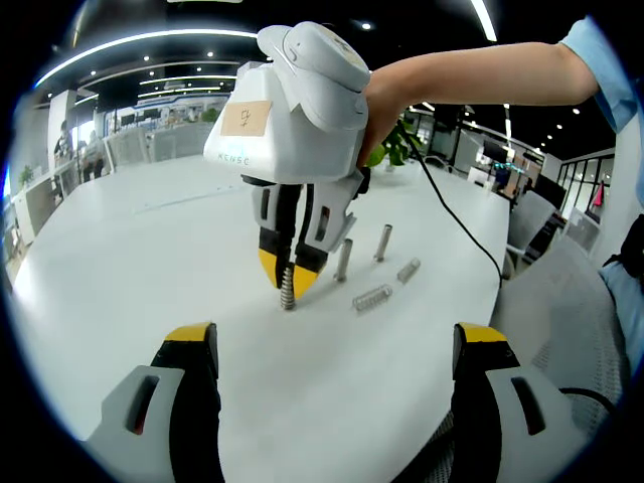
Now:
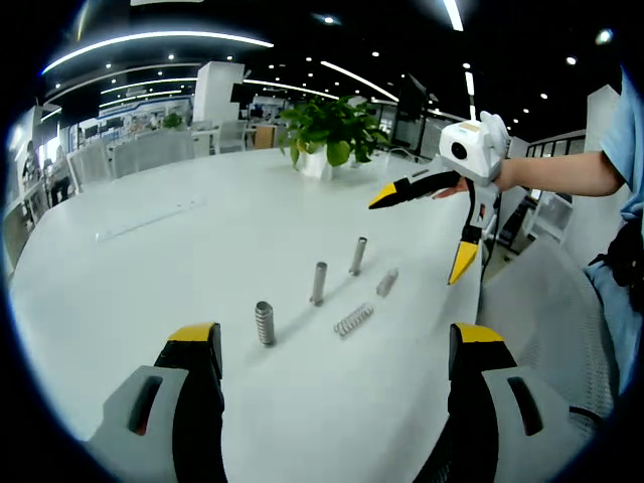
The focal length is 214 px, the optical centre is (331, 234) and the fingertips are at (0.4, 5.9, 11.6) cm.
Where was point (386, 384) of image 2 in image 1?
[400, 362]
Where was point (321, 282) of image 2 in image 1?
[345, 260]
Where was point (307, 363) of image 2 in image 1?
[323, 331]
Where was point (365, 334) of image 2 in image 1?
[383, 312]
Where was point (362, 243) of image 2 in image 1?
[387, 230]
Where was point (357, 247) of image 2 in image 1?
[383, 234]
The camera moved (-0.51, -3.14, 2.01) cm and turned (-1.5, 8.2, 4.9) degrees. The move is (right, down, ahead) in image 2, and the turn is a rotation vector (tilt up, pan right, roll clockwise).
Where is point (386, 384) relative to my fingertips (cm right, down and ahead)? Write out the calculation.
In image 1: (400, 362)
Lens distortion: too large to triangulate
Depth by eye ≈ 16.2 cm
Right of the camera ≈ 5.3 cm
Down from the camera ≈ 14.4 cm
Offset = (right, down, depth) - fingertips = (5.3, 14.4, 16.2) - (0.4, 5.9, 11.6) = (4.9, 8.5, 4.6) cm
Would the fingertips close on that exact spot? no
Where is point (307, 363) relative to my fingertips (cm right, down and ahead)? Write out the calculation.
In image 1: (323, 331)
Lens distortion: too large to triangulate
Depth by eye ≈ 17.6 cm
Right of the camera ≈ -2.3 cm
Down from the camera ≈ 12.3 cm
Offset = (right, down, depth) - fingertips = (-2.3, 12.3, 17.6) - (0.4, 5.9, 11.6) = (-2.7, 6.4, 6.0) cm
Would the fingertips close on that exact spot? no
